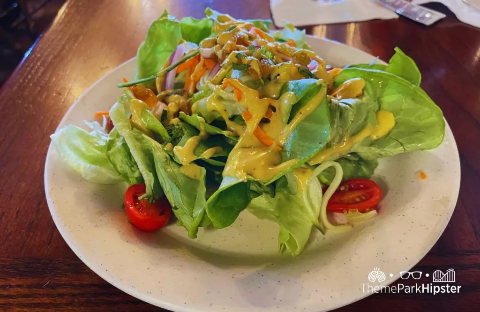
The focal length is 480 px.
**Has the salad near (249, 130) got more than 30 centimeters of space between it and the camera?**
no

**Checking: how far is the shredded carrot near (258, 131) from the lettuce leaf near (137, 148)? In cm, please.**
7.2

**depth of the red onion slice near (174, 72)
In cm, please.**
31.2

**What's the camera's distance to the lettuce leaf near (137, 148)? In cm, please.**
27.5

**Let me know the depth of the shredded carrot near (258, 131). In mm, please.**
255

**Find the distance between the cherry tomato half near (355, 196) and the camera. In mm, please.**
277

